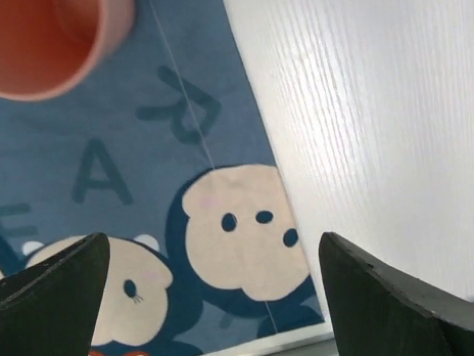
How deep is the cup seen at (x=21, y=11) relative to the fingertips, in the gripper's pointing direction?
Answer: ~15.4 cm
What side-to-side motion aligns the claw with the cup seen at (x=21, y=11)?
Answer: left by 11.8 cm
